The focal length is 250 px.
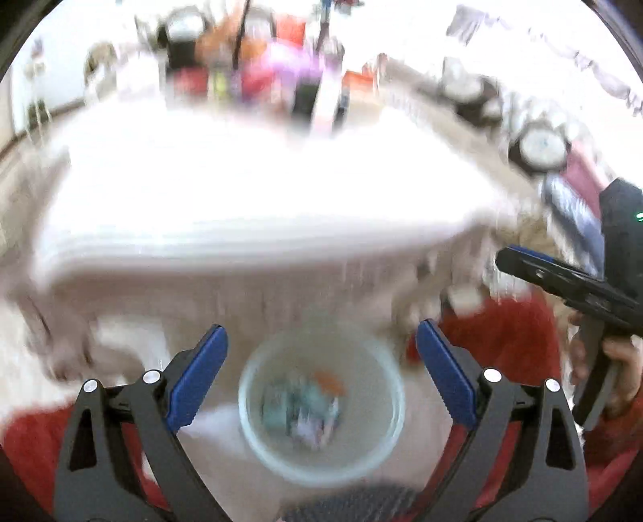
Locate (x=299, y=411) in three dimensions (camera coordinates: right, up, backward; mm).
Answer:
(-43, -295, -414)

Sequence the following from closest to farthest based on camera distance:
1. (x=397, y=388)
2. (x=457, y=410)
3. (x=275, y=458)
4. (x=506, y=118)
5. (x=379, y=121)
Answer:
1. (x=457, y=410)
2. (x=275, y=458)
3. (x=397, y=388)
4. (x=379, y=121)
5. (x=506, y=118)

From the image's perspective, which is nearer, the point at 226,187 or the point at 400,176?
the point at 226,187

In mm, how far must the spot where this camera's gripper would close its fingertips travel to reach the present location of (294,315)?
176

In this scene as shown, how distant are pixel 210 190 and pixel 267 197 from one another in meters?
0.04

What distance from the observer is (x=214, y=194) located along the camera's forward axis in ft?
0.50

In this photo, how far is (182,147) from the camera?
0.18 meters

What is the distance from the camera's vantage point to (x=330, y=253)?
0.17m

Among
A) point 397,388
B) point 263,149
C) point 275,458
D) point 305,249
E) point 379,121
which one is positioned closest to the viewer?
point 305,249

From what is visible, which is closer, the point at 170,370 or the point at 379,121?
the point at 170,370

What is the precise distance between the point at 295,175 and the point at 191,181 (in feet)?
0.27

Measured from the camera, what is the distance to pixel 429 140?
416 millimetres

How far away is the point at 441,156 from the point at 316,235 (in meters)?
0.33

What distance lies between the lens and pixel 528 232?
1.900 ft

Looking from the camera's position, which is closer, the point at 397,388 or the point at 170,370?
the point at 170,370

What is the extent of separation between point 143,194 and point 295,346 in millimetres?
337

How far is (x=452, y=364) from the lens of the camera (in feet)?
0.25

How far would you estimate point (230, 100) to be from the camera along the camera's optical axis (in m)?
0.29

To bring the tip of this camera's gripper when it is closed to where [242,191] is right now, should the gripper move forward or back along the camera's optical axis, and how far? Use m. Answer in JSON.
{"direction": "forward", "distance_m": 0.029}

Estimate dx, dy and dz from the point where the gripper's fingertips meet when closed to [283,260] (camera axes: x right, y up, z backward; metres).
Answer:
(-0.024, 0.034, -0.025)

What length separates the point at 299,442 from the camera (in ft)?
1.23

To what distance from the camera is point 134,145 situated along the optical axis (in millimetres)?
172

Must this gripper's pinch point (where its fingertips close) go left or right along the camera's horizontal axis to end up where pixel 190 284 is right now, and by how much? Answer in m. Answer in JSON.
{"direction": "left", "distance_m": 0.082}

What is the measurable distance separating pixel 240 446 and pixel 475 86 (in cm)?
197.3

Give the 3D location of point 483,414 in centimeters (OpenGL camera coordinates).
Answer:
(4.6, -4.4, -4.8)

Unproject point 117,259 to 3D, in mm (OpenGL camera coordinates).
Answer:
(-126, 0, -114)

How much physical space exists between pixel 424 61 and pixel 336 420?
2406 millimetres
